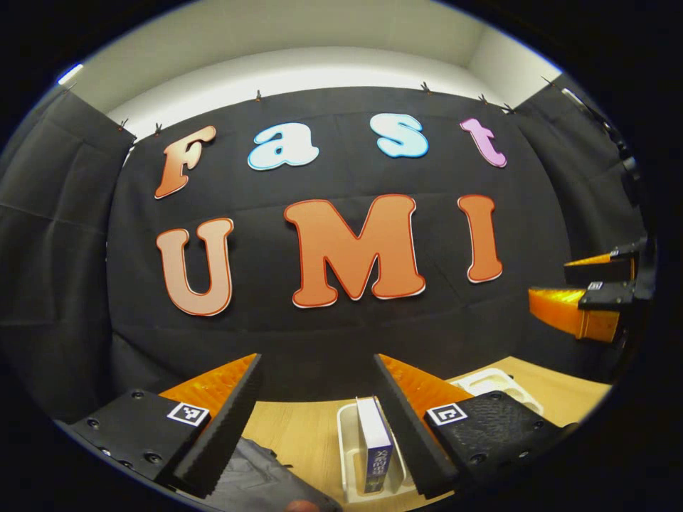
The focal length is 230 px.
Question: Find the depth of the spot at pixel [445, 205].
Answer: About 529mm from the camera.

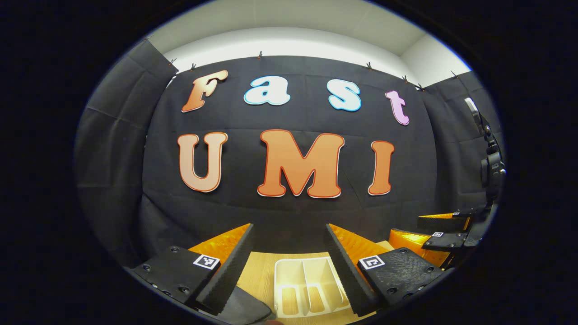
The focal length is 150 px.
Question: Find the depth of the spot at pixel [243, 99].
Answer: About 608mm from the camera.

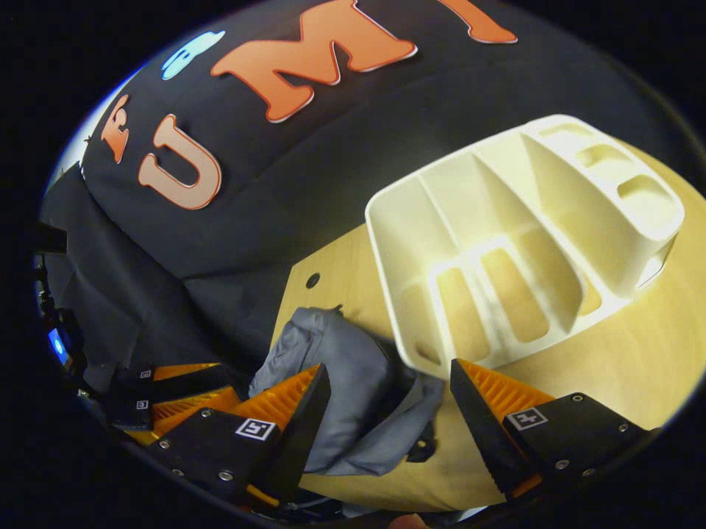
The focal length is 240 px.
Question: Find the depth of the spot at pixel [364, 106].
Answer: About 388mm from the camera.

